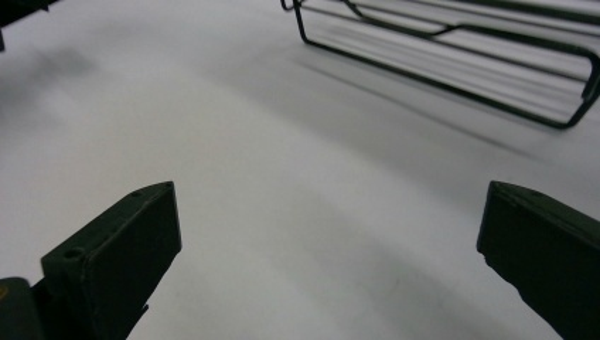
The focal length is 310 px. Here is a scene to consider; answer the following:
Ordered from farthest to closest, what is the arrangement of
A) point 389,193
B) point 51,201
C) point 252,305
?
point 51,201 > point 389,193 > point 252,305

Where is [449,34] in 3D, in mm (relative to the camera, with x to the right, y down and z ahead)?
(117, -105, 238)

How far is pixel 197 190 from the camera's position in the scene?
19.3 cm

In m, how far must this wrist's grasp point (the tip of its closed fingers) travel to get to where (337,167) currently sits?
0.07

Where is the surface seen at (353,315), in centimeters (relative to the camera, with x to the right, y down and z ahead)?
(2.3, 6.4, 13.4)

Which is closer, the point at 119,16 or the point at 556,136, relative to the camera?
the point at 556,136

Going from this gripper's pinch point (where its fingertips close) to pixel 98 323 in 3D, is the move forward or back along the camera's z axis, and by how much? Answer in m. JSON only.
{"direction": "back", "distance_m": 0.054}

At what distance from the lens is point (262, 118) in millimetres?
222

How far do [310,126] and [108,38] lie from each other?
0.987 feet

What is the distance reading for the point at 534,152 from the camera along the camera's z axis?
164 mm

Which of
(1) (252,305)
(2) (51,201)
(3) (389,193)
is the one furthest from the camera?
(2) (51,201)

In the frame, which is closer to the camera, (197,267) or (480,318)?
(480,318)

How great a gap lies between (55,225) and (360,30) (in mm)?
271

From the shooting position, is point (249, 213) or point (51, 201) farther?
point (51, 201)

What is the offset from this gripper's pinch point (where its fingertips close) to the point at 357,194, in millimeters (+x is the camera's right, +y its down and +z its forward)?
(23, 7, 57)

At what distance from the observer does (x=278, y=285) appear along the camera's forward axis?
0.486ft

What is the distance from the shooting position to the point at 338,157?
187 mm

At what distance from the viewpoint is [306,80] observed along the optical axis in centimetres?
23.8

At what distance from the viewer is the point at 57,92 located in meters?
0.30

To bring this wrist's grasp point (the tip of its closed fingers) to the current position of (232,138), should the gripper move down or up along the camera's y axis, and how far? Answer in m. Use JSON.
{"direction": "up", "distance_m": 0.029}

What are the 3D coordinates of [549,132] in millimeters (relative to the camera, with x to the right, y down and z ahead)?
(139, -21, 169)

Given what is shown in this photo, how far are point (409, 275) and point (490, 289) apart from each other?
0.03 m

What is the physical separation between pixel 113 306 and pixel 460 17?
11.57 inches

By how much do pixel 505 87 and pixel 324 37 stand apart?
0.15 metres

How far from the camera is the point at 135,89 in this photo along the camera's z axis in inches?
10.96

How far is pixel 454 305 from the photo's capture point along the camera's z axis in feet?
0.42

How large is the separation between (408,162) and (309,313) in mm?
97
